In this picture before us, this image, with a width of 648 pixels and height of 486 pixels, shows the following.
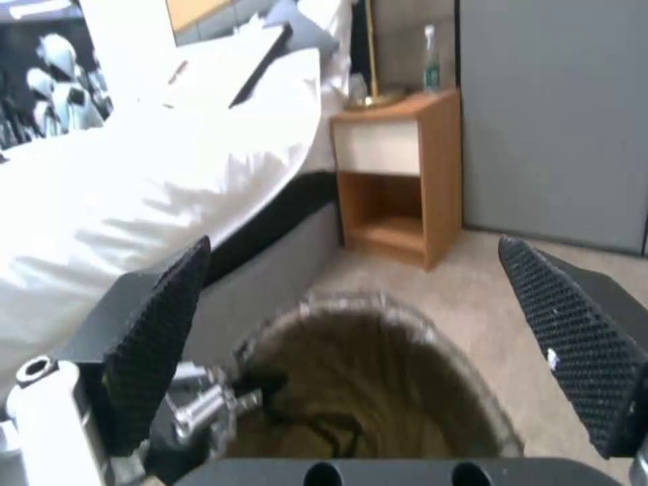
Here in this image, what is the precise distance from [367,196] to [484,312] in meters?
0.643

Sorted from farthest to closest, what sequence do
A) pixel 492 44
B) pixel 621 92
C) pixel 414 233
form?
pixel 414 233 → pixel 492 44 → pixel 621 92

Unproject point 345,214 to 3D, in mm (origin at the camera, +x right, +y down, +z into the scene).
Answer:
(96, -83, 1359)

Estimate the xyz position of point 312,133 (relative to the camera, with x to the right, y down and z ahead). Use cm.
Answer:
(-3.0, -27.4, 111.5)

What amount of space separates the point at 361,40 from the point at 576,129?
82.3 cm

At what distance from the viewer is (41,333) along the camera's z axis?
717mm

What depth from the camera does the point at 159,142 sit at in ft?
2.701

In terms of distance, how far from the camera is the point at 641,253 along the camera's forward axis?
100.8 centimetres

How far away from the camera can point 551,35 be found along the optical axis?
38.89 inches

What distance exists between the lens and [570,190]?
1.080 meters

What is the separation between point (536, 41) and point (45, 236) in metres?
1.380

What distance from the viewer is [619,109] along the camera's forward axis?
940mm

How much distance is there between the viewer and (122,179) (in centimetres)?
76.7

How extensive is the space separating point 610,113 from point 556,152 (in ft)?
0.502

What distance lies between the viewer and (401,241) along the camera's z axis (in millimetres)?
1265

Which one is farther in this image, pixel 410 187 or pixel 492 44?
pixel 410 187

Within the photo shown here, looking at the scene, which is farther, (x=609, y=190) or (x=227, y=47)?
(x=227, y=47)

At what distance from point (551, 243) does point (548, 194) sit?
13.8 cm

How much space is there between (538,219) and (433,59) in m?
0.574

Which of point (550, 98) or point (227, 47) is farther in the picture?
point (227, 47)

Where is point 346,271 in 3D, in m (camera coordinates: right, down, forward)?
(0.096, 0.087, 1.288)

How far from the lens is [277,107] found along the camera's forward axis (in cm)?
108.5

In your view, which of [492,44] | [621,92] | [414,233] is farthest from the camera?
[414,233]
